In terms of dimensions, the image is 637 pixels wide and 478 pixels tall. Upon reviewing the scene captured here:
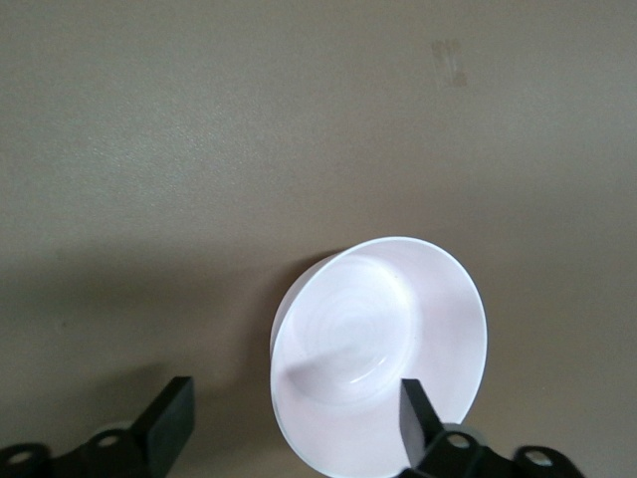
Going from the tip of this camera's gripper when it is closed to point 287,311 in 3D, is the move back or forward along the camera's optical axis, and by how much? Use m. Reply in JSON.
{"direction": "forward", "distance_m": 0.025}

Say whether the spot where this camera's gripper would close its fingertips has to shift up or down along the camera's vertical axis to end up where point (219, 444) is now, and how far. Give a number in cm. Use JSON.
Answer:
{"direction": "down", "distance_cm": 4.5}

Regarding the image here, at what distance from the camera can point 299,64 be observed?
0.203 meters

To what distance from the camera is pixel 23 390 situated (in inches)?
6.68

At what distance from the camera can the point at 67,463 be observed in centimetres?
10.4

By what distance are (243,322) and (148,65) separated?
0.133 m

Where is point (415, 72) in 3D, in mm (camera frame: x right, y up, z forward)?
(56, 102, 229)

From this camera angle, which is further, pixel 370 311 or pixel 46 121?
pixel 370 311

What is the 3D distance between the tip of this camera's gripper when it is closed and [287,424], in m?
0.025

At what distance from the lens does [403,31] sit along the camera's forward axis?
224 millimetres

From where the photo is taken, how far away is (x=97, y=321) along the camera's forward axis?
0.585 ft

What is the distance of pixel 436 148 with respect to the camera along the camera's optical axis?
0.239 meters

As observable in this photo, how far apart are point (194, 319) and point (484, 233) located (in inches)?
7.46

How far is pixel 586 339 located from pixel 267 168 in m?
0.283

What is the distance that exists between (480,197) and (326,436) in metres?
0.175

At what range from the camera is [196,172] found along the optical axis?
189 mm

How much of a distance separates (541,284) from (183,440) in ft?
0.847

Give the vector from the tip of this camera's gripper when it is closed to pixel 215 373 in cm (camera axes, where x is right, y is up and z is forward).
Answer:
(-4.5, -0.6, 3.5)

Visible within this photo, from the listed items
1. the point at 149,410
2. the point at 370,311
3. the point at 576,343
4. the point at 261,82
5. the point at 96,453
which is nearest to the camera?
the point at 96,453

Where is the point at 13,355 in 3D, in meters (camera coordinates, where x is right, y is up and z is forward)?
(-0.135, -0.049, 0.167)

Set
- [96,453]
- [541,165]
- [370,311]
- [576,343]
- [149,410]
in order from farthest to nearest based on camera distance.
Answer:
[576,343] > [541,165] > [370,311] > [149,410] > [96,453]

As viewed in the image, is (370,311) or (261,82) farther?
(370,311)

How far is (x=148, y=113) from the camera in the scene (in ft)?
0.588

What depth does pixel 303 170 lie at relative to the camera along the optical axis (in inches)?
8.20

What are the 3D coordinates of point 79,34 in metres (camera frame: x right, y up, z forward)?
(-0.106, 0.091, 0.167)

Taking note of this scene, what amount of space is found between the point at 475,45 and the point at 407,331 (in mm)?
184

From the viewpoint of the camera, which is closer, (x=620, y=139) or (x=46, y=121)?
(x=46, y=121)
